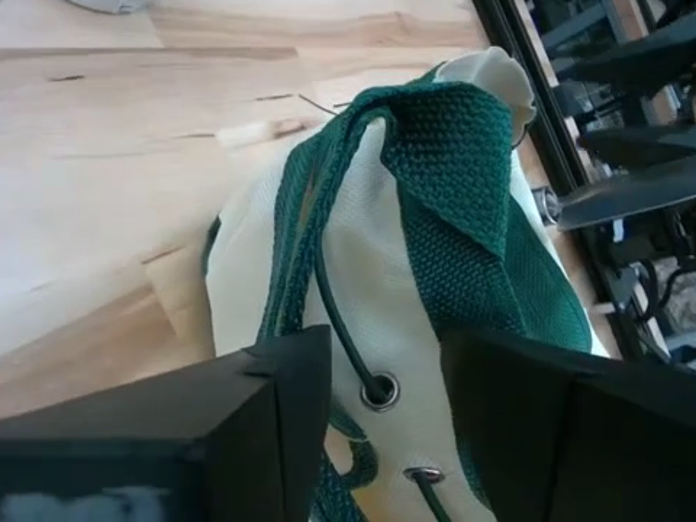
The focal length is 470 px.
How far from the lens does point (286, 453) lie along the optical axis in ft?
0.217

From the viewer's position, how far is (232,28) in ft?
0.842

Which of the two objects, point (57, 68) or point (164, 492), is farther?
point (57, 68)

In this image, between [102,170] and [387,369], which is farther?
[102,170]

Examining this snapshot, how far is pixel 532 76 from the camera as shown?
0.547 metres

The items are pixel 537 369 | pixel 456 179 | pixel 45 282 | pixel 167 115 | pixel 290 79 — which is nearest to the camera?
pixel 537 369

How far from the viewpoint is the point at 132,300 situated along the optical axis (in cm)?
18.1

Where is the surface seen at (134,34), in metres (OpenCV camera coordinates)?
(-0.097, -0.103, 0.212)

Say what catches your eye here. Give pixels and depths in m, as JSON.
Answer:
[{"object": "gardening bag", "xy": [358, 276], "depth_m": 0.113}]

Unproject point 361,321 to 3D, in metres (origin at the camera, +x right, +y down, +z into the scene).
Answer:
(0.003, 0.015, 0.115)

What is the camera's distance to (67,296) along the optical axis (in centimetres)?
16.5

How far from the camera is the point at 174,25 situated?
0.230 metres

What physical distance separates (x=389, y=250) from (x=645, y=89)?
289 millimetres

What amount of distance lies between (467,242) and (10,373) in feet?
0.483

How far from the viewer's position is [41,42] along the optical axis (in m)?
0.183

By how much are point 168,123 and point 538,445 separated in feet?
0.664

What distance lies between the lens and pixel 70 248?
0.558 feet

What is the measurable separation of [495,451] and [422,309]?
0.037 meters
